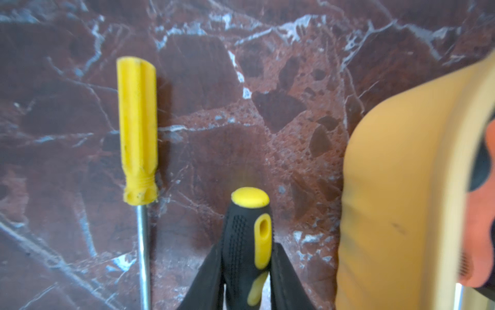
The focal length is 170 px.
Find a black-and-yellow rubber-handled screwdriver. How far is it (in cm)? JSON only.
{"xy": [246, 238], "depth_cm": 7.6}
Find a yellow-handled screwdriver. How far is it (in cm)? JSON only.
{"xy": [136, 72], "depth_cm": 8.1}
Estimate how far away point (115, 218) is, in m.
0.10
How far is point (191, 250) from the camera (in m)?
0.11
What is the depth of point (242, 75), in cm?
10.3
